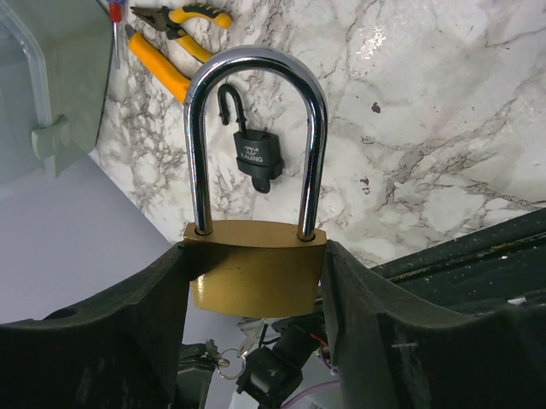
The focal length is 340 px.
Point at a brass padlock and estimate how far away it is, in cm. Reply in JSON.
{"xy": [258, 268], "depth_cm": 13.5}
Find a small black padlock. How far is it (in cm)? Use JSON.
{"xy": [260, 162], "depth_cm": 37.8}
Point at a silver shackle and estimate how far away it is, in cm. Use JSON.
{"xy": [245, 57], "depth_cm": 9.2}
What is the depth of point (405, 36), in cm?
23.6
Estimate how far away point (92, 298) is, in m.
0.09
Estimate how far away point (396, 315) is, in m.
0.07
